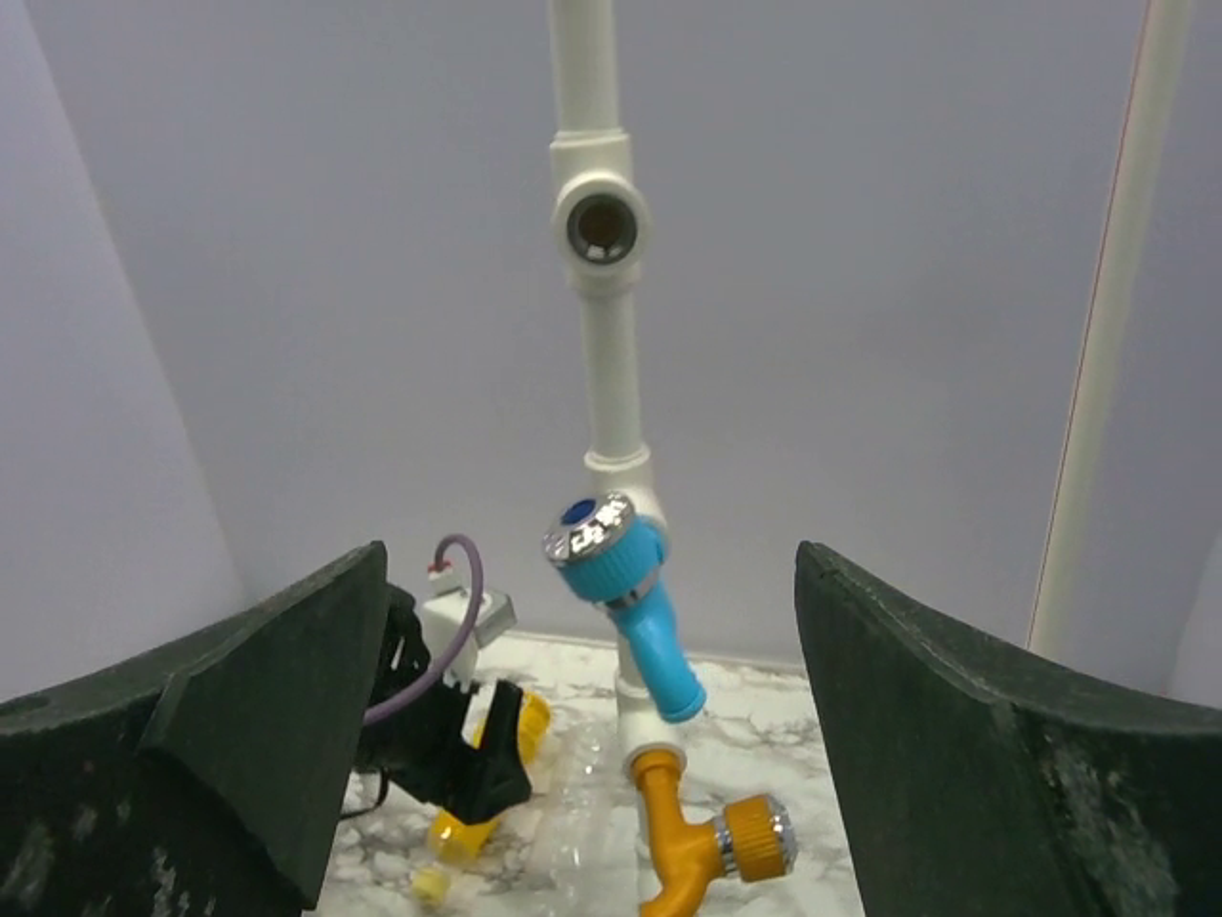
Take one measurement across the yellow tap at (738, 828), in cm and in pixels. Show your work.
True size ≈ 7.1 cm
Endpoints: (650, 835), (789, 825)
Size in the image = √((789 - 650)² + (835 - 825)²) = 139 px
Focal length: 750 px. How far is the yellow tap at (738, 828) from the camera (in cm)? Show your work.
Depth = focal length · true size / size in the image = 750 · 7.1 / 139 = 38.3 cm
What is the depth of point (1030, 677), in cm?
7.9
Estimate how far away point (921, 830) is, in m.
0.09
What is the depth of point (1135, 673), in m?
0.84
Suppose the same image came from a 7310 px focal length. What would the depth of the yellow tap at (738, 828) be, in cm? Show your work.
Depth = focal length · true size / size in the image = 7310 · 7.1 / 139 = 373.4 cm
